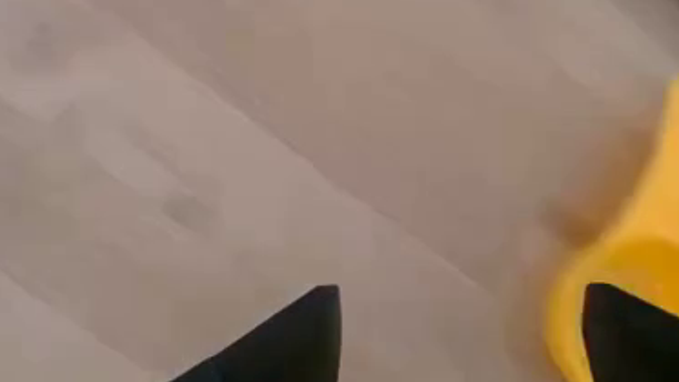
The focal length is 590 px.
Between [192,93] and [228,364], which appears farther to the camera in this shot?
[192,93]

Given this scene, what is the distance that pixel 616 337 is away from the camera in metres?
0.087

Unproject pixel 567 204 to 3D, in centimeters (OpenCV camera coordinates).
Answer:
(8.8, 0.5, 21.9)

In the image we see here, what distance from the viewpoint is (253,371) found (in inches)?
2.83

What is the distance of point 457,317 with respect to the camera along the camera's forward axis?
0.210 m

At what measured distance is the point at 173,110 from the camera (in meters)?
0.215

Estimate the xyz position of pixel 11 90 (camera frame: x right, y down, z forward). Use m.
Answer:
(-0.110, -0.034, 0.213)

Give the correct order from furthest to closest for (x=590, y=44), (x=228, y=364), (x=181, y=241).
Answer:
(x=590, y=44) > (x=181, y=241) > (x=228, y=364)

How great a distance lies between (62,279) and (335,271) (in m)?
0.090

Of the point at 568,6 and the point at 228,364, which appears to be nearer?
the point at 228,364

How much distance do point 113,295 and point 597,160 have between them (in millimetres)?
183

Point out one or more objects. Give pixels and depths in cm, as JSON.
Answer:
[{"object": "yellow cup", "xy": [648, 277], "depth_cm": 19.2}]

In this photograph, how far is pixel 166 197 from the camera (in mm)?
210

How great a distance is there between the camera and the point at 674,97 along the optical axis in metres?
0.196

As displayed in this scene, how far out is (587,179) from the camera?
22.1 centimetres

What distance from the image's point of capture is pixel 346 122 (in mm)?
218

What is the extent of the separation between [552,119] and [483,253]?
60 mm
